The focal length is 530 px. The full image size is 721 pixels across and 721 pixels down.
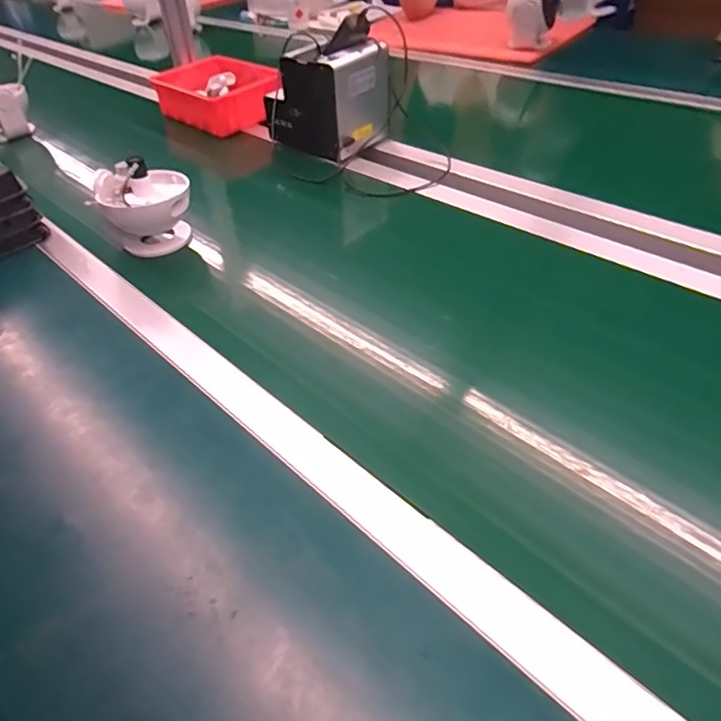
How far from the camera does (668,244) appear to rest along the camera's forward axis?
29.72 inches

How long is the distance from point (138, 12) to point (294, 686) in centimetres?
226.6

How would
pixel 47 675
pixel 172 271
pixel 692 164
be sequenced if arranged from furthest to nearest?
pixel 692 164 → pixel 172 271 → pixel 47 675

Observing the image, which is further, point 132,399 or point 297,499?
point 132,399

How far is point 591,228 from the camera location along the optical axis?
2.600 feet

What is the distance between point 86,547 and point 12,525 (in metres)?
0.072

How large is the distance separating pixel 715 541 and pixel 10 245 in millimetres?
856

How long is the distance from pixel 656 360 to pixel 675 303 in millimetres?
113

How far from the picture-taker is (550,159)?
144.3cm

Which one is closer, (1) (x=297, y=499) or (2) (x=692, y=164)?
(1) (x=297, y=499)

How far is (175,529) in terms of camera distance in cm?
39.6

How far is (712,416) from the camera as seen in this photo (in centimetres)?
100.4

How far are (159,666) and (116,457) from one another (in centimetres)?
18.7

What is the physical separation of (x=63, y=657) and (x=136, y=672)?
0.053 meters

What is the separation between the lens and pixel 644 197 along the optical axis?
1392mm

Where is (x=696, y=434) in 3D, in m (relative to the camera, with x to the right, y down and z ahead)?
(0.611, 0.136, 1.026)

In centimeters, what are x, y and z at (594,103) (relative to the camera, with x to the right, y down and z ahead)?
(55.5, -61.7, 133.2)

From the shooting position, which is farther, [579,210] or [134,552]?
[579,210]

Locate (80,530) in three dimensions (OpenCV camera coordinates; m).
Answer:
(-0.221, 0.134, 0.395)

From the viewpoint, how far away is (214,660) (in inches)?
12.96

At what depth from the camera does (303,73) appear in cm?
83.5

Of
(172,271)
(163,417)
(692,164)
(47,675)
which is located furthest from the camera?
(692,164)

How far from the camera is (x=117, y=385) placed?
514mm
